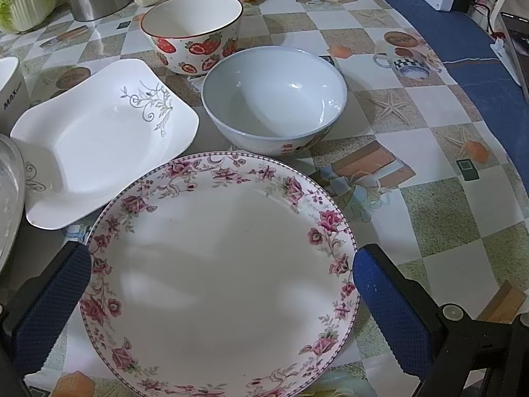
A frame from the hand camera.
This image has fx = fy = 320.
**Question:** How far is the plain white bowl seen at <275, 101> from where the picture was taken in centimetres?
**Answer:** 28.7

**Question:** Does a 20 centimeters opening suffice to grasp the plain white bowl seen at <275, 101> across its width?
**Answer:** yes

**Question:** Find the distance between the floral-rimmed porcelain plate seen at <220, 298> and the camera. Answer in centimetres.
**Answer:** 19.3

**Question:** Next, the distance between the plain white bowl seen at <275, 101> and the floral-rimmed porcelain plate seen at <220, 298>. Answer in centimetres.
**Answer:** 17.9

